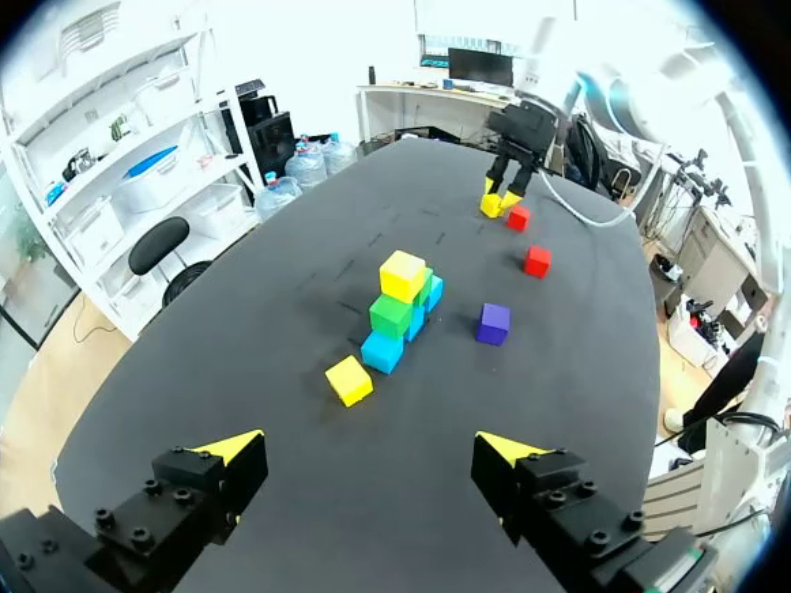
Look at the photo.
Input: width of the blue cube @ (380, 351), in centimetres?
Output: 4 centimetres
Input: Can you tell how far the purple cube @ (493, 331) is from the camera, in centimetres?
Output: 27 centimetres
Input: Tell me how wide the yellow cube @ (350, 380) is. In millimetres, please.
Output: 31 millimetres
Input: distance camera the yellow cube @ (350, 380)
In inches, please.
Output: 10 inches
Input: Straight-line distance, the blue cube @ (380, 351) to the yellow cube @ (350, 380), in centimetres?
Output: 4 centimetres
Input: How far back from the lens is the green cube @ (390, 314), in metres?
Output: 0.25 metres
